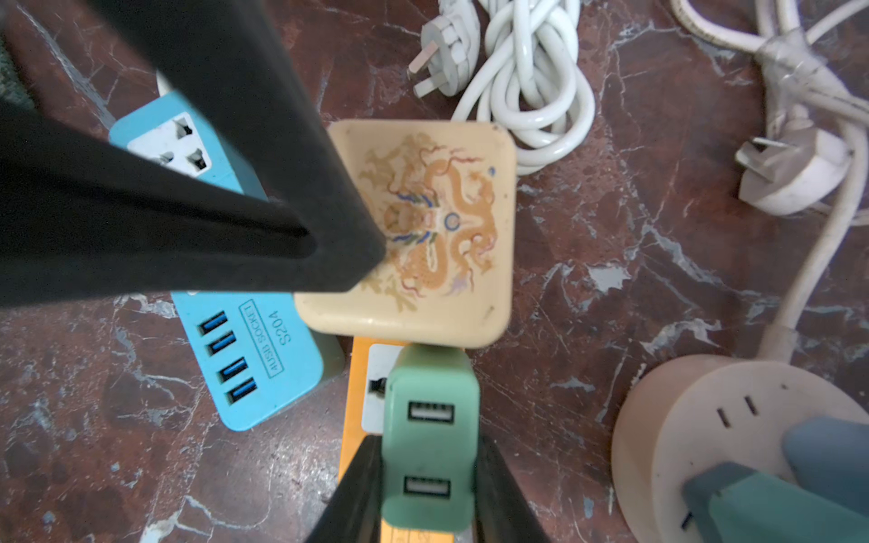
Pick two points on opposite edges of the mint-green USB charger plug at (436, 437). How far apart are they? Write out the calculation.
True span ≈ 2.5 cm
Edges: (383, 435), (477, 440)
Span in the image = √((477 - 383)² + (440 - 435)²) = 94 px
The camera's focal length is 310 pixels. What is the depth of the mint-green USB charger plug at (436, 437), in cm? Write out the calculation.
Distance from the camera = focal length · true span / span in the image = 310 · 2.5 / 94 = 8.2 cm
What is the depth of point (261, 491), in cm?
15.3
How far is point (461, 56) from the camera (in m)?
0.157
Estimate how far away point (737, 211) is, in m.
0.169
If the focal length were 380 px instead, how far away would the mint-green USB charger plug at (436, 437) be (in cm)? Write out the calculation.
Distance from the camera = focal length · true span / span in the image = 380 · 2.5 / 94 = 10.1 cm
